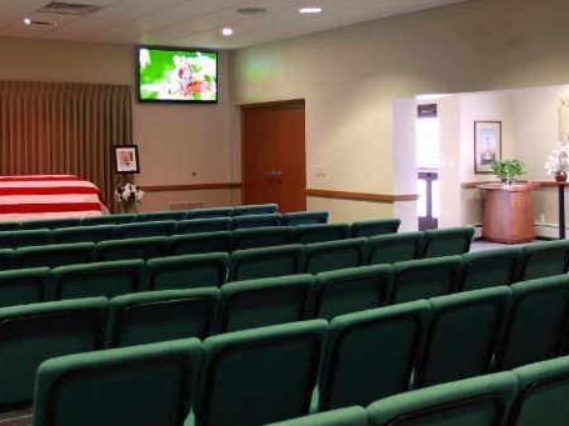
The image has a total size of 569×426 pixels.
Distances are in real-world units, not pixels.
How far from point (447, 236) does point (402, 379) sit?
113 inches

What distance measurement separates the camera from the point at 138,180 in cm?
1148

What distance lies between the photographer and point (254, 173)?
40.1ft

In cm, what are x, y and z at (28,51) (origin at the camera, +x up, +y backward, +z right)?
(234, -1039, -371)

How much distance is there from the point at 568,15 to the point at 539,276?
11.8 feet

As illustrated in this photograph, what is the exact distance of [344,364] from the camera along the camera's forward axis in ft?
9.66

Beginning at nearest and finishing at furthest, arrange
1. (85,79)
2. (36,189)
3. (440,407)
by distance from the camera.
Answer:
(440,407) < (36,189) < (85,79)

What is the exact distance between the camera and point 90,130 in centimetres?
1093

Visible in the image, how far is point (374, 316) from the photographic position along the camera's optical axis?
9.63 feet

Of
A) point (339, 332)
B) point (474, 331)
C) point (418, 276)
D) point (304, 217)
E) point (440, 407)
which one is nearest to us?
point (440, 407)

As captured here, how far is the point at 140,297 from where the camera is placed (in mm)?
3197

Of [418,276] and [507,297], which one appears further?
[418,276]

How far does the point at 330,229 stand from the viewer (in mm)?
6294

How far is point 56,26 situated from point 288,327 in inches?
309

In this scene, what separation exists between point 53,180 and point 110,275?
5.79 m

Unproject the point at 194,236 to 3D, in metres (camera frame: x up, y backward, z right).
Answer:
(-0.18, -5.60, -0.69)

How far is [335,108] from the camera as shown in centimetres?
1036

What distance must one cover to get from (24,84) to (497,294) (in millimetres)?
8622

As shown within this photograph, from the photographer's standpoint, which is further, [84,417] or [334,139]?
[334,139]

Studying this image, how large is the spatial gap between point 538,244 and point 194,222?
3060 mm

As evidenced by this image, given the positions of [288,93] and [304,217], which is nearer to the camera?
[304,217]

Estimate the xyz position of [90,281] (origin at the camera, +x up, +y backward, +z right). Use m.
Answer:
(-0.39, -4.10, -1.10)

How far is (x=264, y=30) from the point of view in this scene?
10.2 metres
